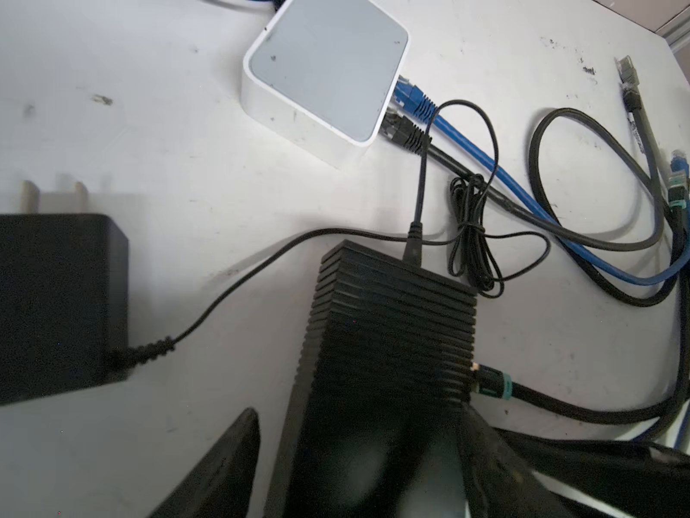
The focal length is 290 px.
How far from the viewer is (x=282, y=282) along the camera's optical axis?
0.133 metres

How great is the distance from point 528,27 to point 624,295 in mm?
272

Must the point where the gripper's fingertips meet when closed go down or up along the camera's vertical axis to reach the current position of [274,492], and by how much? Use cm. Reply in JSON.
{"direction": "down", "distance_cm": 2.2}

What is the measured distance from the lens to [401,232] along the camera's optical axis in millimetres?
164

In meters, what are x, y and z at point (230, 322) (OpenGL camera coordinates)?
(-0.046, -0.024, -0.121)

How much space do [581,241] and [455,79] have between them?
5.81 inches

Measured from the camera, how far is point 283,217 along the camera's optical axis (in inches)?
5.56

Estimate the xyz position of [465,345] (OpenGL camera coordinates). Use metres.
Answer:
(0.053, -0.035, -0.126)

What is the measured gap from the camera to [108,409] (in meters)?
0.101

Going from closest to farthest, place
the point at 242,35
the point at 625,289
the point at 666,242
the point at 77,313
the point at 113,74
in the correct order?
the point at 77,313 < the point at 113,74 < the point at 242,35 < the point at 625,289 < the point at 666,242

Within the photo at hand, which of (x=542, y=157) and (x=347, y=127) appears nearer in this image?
(x=347, y=127)

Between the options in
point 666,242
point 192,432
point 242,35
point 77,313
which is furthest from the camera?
point 666,242

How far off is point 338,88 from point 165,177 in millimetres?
90

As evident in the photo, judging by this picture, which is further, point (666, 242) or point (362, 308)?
point (666, 242)

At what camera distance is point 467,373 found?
0.123 metres

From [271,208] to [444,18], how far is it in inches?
9.17

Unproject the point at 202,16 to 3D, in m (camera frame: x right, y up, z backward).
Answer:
(-0.076, 0.121, -0.156)

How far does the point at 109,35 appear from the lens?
5.32 inches

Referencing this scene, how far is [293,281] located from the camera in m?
0.135

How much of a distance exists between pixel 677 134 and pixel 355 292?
21.87 inches

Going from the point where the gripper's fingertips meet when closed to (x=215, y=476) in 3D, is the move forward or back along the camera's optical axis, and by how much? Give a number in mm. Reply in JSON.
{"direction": "back", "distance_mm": 26}

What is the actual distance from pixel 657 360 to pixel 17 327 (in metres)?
0.366

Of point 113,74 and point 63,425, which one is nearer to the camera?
point 63,425

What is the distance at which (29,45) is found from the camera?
4.82 inches

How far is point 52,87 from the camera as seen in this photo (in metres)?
0.121

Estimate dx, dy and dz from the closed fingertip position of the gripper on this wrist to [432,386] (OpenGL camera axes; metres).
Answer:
(0.032, 0.002, -0.020)

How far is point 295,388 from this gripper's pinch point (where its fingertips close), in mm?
25
